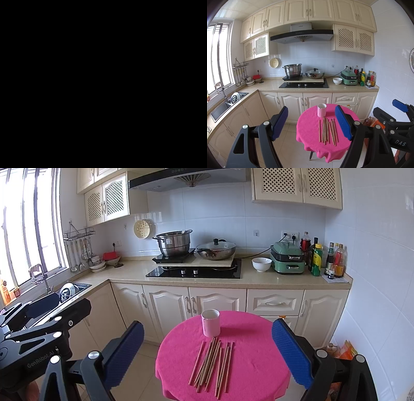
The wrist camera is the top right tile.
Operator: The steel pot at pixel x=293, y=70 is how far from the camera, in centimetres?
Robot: 120 centimetres
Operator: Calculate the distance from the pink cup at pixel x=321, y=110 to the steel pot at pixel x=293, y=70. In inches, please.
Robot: 31 inches
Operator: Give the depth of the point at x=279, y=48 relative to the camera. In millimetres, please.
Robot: 1424 millimetres
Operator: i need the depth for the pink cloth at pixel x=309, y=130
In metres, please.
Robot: 0.56 metres
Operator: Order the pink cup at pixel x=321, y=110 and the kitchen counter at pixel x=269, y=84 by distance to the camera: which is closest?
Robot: the pink cup
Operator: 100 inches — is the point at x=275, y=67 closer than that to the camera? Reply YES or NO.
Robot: YES
